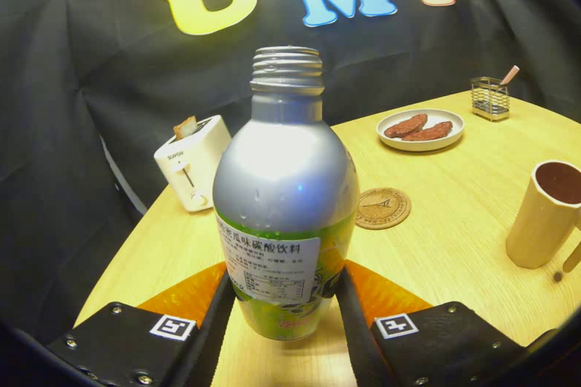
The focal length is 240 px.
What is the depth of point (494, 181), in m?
0.27
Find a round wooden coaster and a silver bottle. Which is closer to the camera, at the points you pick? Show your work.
Round wooden coaster: at (383, 207), depth ≈ 31.8 cm
Silver bottle: at (285, 188), depth ≈ 7.7 cm
Comparison: 7.7 < 31.8
Closer: silver bottle
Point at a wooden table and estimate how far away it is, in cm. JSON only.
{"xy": [456, 262], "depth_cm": 19.4}
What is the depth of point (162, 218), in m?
0.48
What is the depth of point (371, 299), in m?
0.09
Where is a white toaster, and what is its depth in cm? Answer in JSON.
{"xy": [192, 162], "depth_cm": 39.7}
